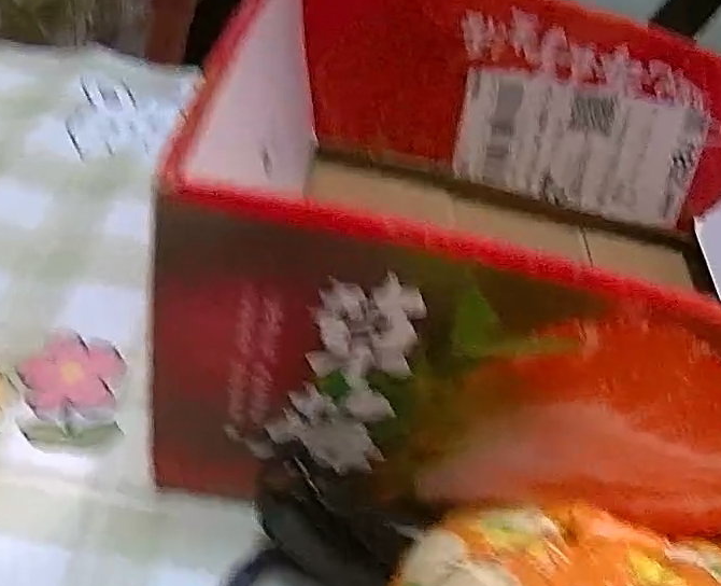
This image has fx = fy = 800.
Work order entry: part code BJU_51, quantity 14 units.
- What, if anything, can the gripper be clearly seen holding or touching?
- The image is too blurred to show clearly whether the gripper is holding or touching anything.
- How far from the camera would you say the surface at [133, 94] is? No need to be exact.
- 47cm
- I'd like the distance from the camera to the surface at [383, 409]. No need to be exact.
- 24cm
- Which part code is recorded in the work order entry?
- BJU_51
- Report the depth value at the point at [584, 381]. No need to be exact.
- 22cm
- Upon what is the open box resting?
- A checked tablecloth
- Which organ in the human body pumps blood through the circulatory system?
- The heart
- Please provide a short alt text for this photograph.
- A blurry view of an open printed box on a pale checked tablecloth with a flower pattern.
